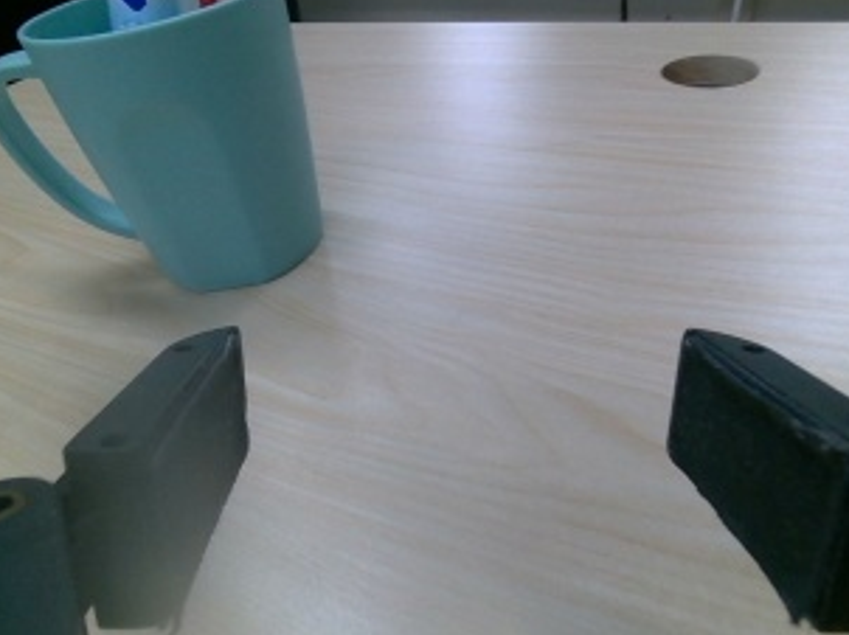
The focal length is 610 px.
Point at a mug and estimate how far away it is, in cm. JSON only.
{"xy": [175, 91], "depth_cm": 18.4}
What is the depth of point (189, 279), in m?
0.240
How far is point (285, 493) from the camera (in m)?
0.166
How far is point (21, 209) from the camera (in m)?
0.332
